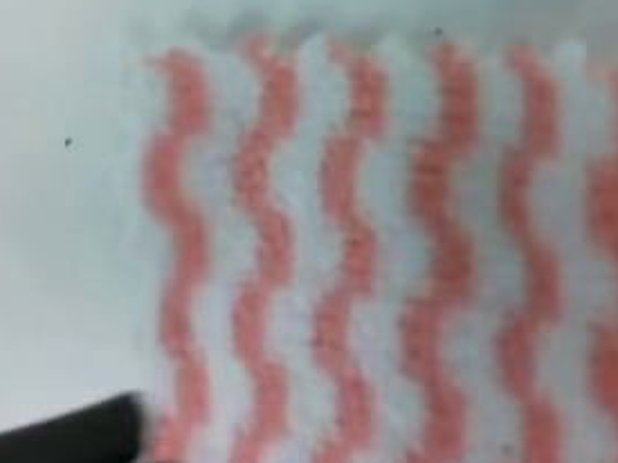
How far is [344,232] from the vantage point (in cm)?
17.6

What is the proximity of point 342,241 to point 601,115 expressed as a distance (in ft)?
0.12

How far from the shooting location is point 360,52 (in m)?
0.19

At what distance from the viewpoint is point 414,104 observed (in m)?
0.17

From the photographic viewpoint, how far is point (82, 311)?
22.1 centimetres

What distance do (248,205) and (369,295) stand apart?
0.03 meters

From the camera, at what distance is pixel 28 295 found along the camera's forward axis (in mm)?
226

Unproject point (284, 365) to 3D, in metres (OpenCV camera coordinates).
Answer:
(-0.003, 0.017, 0.175)

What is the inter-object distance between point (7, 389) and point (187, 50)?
0.216ft

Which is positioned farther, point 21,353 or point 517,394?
point 21,353

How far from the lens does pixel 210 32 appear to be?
0.21m

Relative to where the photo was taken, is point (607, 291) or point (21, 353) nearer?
point (607, 291)

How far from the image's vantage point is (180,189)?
0.20m

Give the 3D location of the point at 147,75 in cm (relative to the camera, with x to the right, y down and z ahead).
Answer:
(-2.5, -2.4, 21.0)

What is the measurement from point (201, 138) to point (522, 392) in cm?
6.5

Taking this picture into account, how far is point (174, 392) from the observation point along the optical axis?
0.18 metres

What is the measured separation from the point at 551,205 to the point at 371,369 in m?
0.03

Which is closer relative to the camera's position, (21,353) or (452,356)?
(452,356)

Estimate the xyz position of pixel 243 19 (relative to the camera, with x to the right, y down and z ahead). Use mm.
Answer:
(-10, -32, 205)

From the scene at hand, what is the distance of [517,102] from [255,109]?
0.05 metres

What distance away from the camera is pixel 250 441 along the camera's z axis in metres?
0.18
